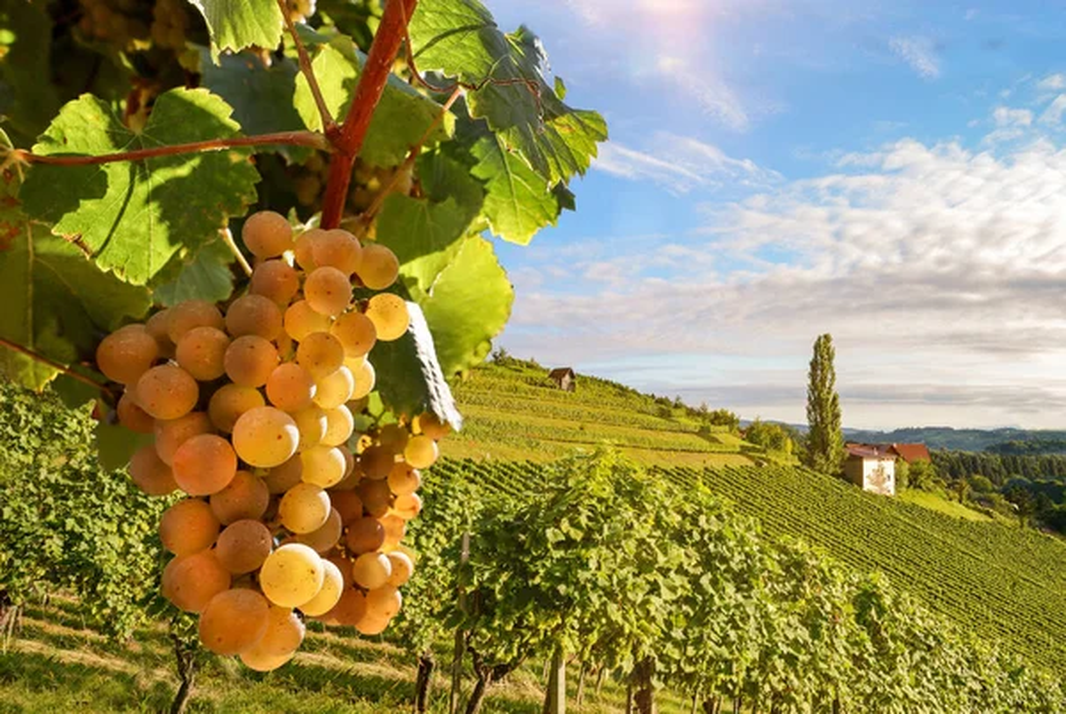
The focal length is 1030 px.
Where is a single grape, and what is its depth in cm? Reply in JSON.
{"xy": [233, 622], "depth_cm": 26.0}
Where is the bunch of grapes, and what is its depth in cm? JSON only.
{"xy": [278, 446], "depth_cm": 27.2}
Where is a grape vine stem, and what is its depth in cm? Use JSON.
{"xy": [182, 150], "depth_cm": 29.2}
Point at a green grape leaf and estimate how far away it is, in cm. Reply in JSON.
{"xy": [144, 187], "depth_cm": 31.8}
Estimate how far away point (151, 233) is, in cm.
32.1
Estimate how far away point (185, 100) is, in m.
0.32
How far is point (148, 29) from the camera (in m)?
0.38
